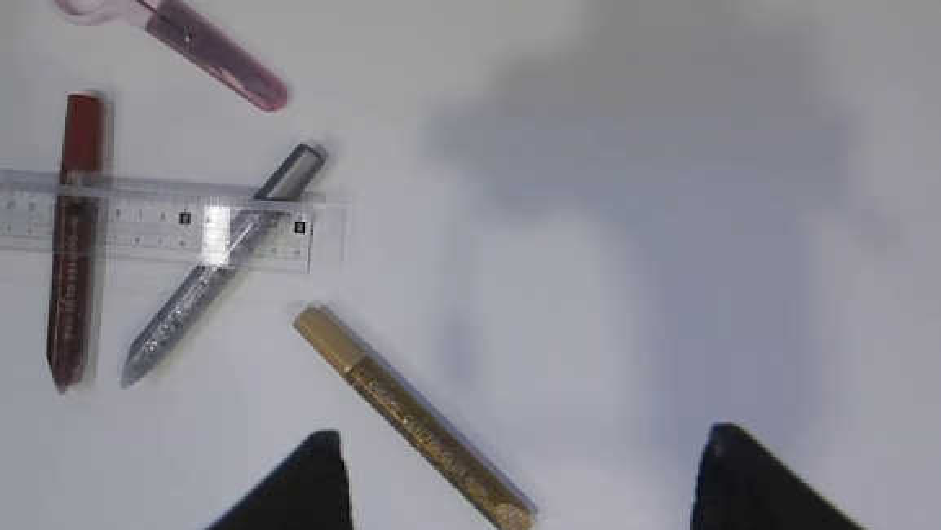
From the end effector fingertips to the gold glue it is 22 centimeters.
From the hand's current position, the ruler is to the left.
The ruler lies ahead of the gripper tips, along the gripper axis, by 23 centimeters.
